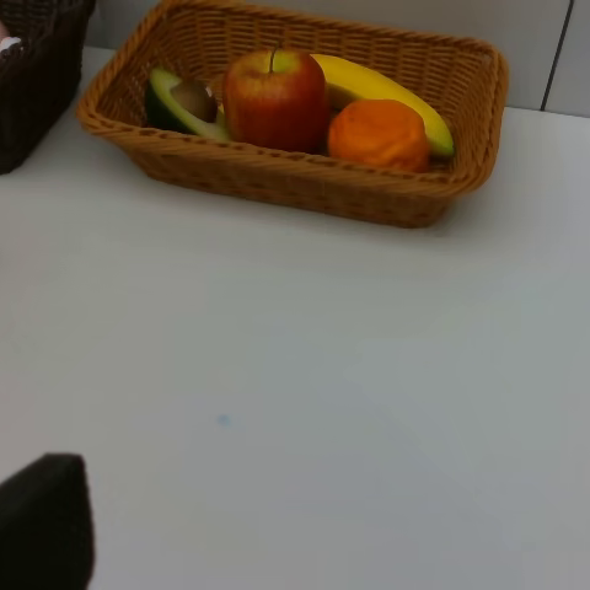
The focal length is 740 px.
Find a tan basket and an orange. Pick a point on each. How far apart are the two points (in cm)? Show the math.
Tan basket: at (193, 37), depth ≈ 63.1 cm
Orange: at (381, 134), depth ≈ 52.4 cm
Offset in the image plane ≈ 18.8 cm
Depth offset = 63.1 - 52.4 = 10.7 cm
Straight-line distance = √(offset in the image plane² + depth offset²) = √(18.8² + 10.7²) = 21.6 cm
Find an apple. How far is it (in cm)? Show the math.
Pixel: (274, 97)
Edges: (223, 93), (328, 104)
Size in pixels = √((328 - 223)² + (104 - 93)²) = 106 px
True size ≈ 7.7 cm
Depth = focal length · true size / size in pixels = 740 · 7.7 / 106 = 53.8 cm
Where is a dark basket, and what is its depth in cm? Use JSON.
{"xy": [23, 89], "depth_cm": 53.8}
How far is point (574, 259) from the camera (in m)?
0.548
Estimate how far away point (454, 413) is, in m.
0.450
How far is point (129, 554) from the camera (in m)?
0.381
